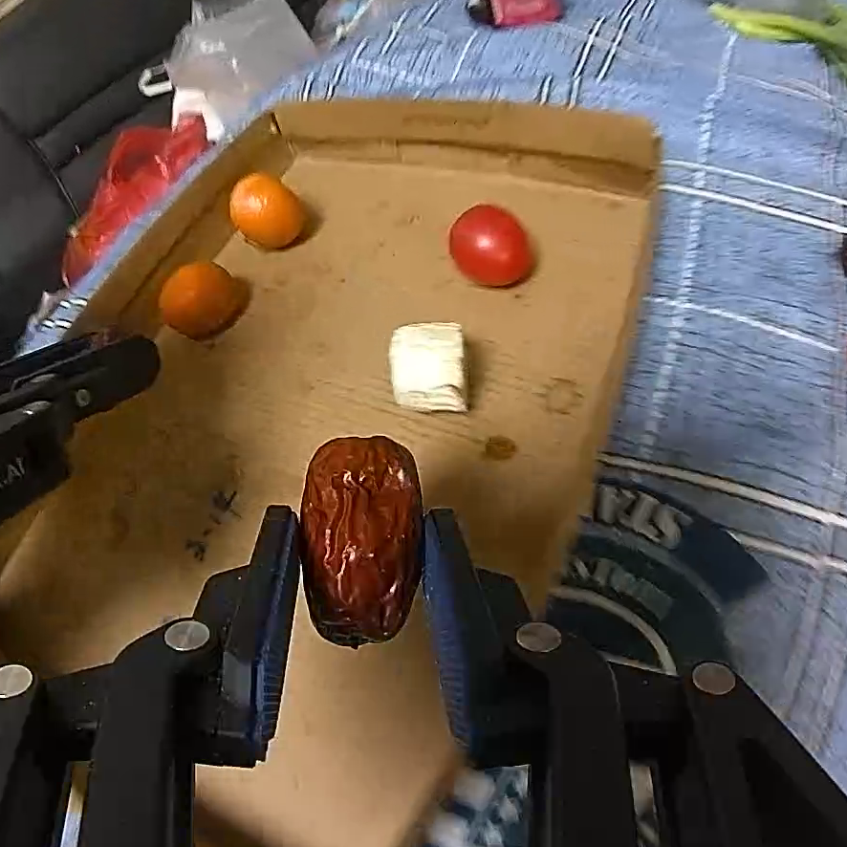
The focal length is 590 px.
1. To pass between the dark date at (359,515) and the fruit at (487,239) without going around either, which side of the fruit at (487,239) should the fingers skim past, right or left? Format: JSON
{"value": "left"}
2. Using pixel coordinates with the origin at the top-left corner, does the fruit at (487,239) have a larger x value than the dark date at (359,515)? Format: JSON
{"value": "yes"}
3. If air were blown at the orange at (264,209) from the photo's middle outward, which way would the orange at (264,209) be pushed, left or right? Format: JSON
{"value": "left"}
